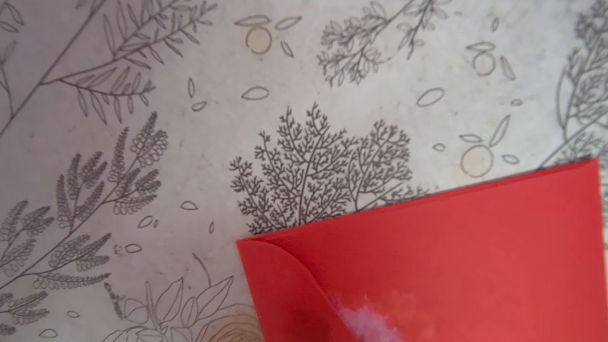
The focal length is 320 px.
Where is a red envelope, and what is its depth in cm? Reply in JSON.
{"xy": [455, 283], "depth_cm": 10.1}
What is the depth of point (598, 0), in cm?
8.4
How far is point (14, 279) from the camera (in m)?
0.111
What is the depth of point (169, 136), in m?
0.098
